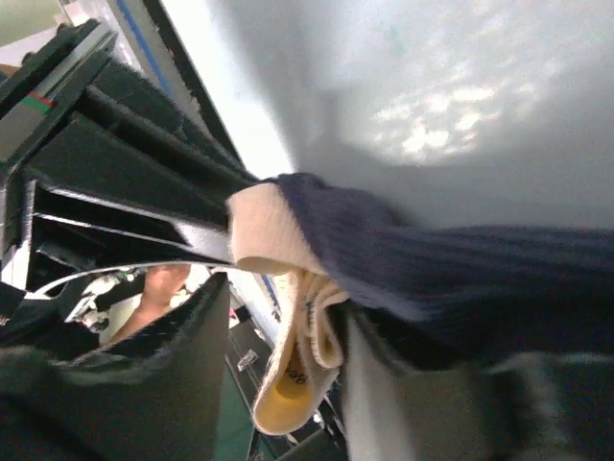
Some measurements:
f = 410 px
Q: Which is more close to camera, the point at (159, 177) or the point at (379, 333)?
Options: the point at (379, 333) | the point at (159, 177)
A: the point at (379, 333)
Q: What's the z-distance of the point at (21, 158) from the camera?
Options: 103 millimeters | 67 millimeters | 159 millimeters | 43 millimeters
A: 103 millimeters
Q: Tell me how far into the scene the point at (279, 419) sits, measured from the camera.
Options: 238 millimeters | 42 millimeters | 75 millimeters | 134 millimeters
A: 134 millimeters
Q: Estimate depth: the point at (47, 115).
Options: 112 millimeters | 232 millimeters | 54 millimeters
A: 112 millimeters
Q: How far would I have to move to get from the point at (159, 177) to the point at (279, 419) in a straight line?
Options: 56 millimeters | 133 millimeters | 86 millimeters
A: 86 millimeters
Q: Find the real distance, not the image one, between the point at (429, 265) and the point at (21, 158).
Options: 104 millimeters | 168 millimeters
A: 104 millimeters
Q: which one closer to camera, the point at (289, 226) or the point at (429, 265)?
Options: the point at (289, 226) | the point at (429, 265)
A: the point at (429, 265)
